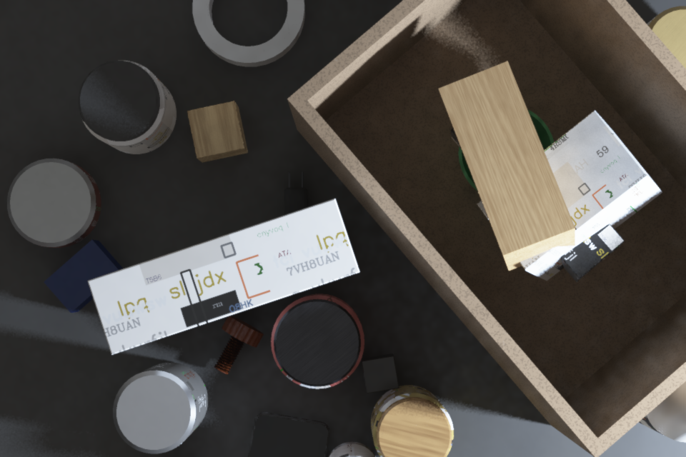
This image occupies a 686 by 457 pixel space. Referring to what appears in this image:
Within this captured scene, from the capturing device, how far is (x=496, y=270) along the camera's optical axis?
123.4 centimetres

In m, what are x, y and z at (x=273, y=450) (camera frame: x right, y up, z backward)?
(-0.067, -0.215, -1.222)

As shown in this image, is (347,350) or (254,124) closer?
(347,350)

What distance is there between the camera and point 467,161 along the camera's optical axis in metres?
1.03

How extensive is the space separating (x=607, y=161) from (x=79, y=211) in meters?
0.49

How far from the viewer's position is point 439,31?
124.2 centimetres

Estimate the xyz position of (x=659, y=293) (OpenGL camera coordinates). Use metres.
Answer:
(0.308, -0.063, -1.233)

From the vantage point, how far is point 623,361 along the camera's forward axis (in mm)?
1180

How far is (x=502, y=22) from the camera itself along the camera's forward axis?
1242 millimetres

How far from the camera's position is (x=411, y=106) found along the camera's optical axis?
4.066 ft

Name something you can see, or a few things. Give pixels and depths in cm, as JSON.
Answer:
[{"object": "jar", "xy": [411, 424], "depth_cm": 112.6}, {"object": "can", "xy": [53, 203], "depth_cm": 120.4}]

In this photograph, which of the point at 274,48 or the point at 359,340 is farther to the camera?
the point at 274,48

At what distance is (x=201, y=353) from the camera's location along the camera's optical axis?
48.58 inches

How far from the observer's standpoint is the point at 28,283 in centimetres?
123.6

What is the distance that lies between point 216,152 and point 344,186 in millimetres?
133

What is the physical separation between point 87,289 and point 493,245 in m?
0.39

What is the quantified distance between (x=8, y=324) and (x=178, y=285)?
39.4cm

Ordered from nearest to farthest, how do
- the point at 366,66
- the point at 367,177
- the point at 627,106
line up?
the point at 367,177, the point at 366,66, the point at 627,106
